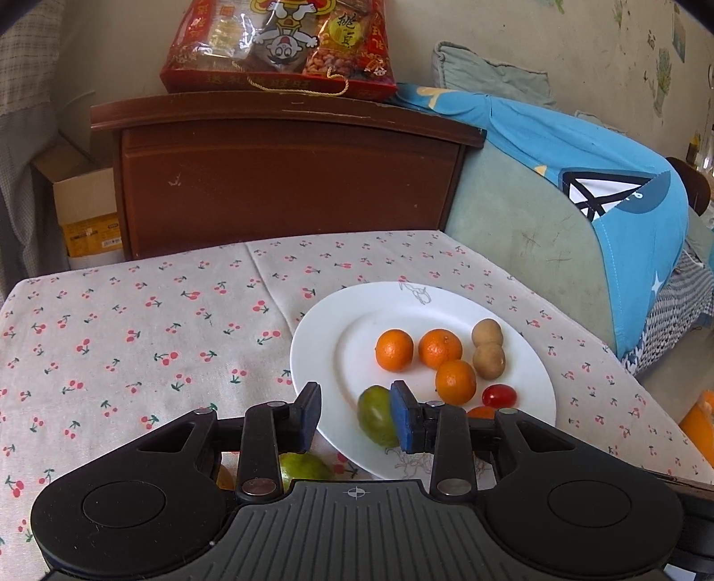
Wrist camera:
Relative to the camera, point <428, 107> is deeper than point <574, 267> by 0.174 m.
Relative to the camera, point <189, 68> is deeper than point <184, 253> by 0.049 m.
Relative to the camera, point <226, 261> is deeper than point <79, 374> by 0.141 m.
